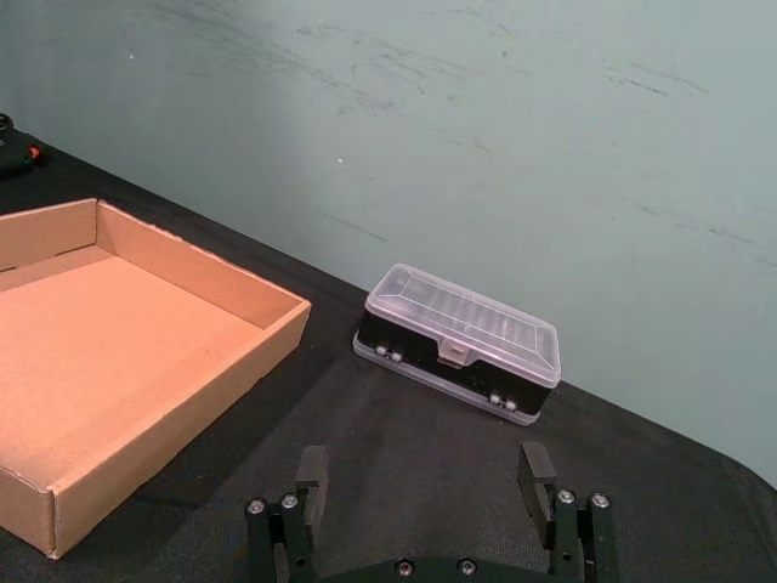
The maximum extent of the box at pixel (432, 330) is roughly 15 centimeters.
